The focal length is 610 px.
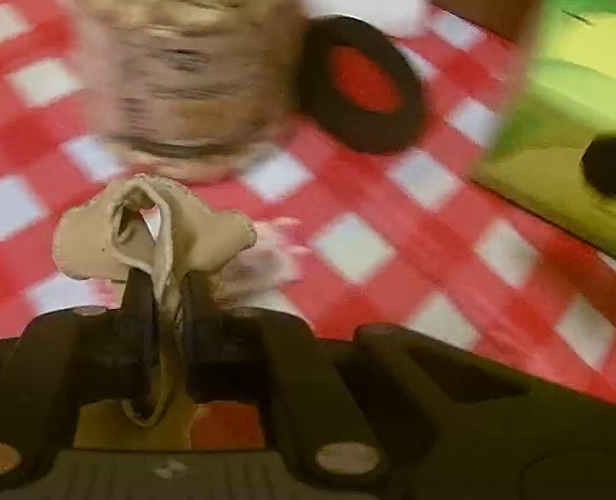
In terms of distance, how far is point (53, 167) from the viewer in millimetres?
258

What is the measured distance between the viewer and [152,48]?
196 mm

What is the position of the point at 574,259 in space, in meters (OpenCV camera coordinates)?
(0.135, 0.010, 0.289)

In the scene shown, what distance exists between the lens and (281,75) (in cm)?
24.2

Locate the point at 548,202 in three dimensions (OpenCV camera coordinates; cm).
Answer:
(11.7, -1.8, 28.1)

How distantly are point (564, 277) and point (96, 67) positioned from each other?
23.4 centimetres

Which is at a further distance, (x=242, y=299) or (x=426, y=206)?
(x=426, y=206)

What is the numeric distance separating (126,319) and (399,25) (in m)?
0.281

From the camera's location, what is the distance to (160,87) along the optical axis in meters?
0.213

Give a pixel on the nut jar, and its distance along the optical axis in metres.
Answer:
(186, 2), 0.184 metres

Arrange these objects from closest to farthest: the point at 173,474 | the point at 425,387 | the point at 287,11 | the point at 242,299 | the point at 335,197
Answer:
the point at 173,474 → the point at 425,387 → the point at 287,11 → the point at 242,299 → the point at 335,197

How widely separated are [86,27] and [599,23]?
22.7cm

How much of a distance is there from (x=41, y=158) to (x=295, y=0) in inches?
5.40

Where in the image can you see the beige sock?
[153, 231]

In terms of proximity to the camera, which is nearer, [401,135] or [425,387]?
[425,387]

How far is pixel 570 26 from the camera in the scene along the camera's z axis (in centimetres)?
24.7

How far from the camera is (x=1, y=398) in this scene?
0.233 ft

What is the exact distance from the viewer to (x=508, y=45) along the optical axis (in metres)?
0.361

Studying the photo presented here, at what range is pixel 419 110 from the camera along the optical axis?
0.304 meters
